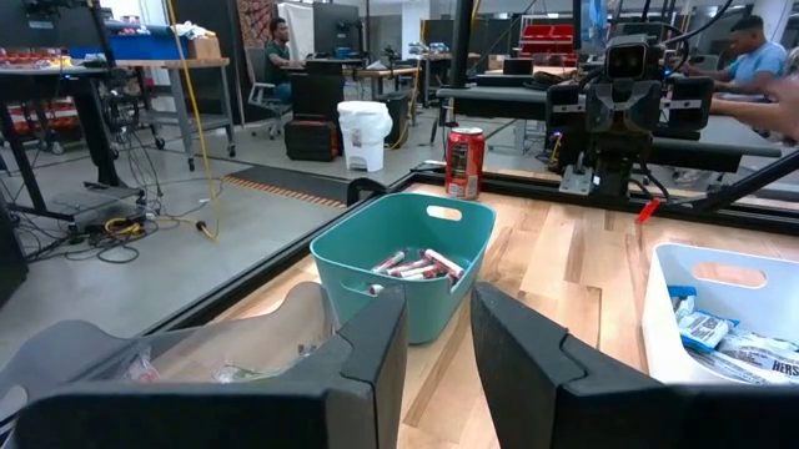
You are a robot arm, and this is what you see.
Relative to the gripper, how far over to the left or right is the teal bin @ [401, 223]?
14 mm left
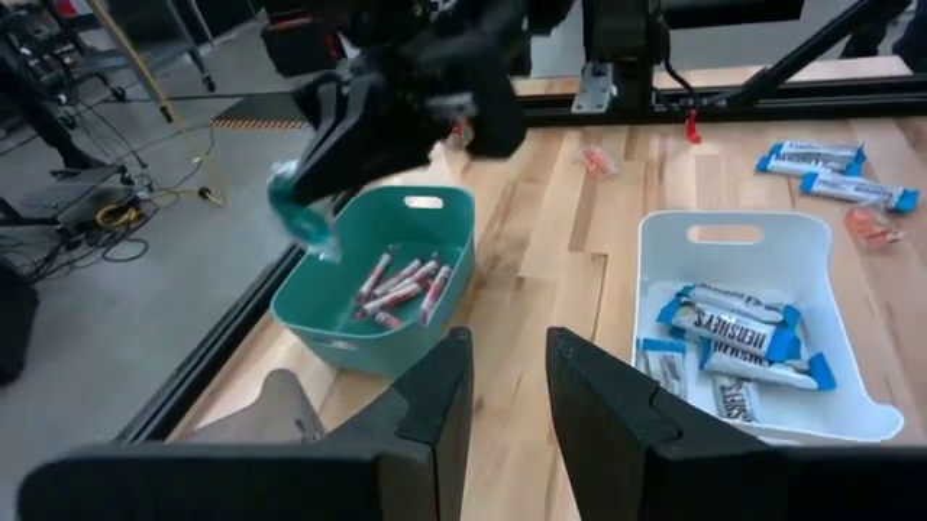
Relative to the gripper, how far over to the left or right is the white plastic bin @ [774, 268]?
250 mm right
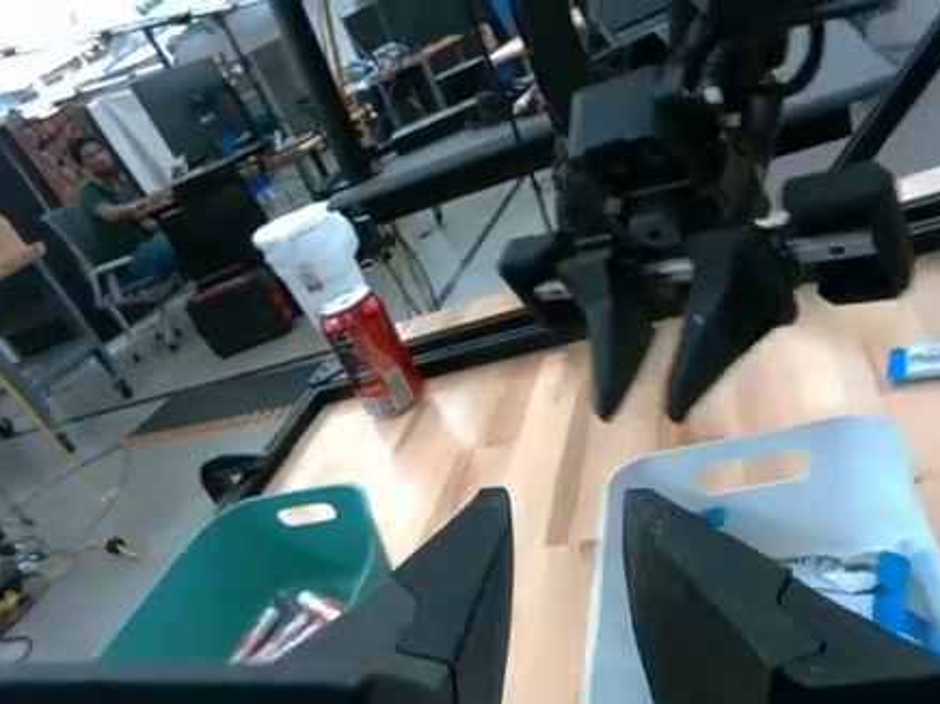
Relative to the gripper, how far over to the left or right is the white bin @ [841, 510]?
156 mm right
